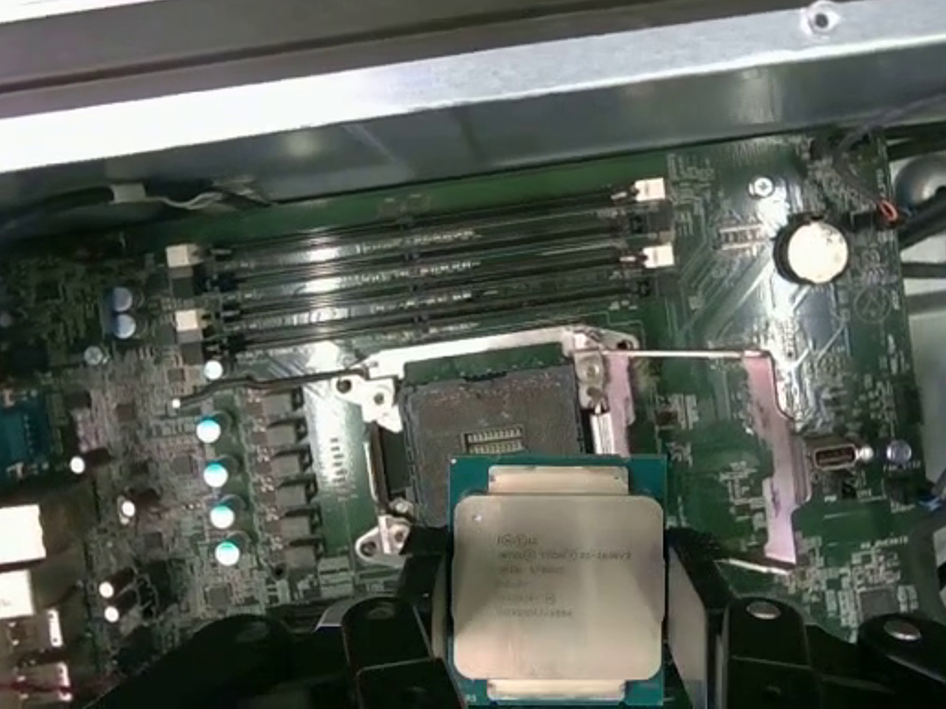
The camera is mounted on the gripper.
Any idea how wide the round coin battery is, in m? approx. 0.024 m
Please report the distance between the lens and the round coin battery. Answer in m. approx. 0.239 m
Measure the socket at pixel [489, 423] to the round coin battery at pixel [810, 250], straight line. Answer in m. approx. 0.121 m
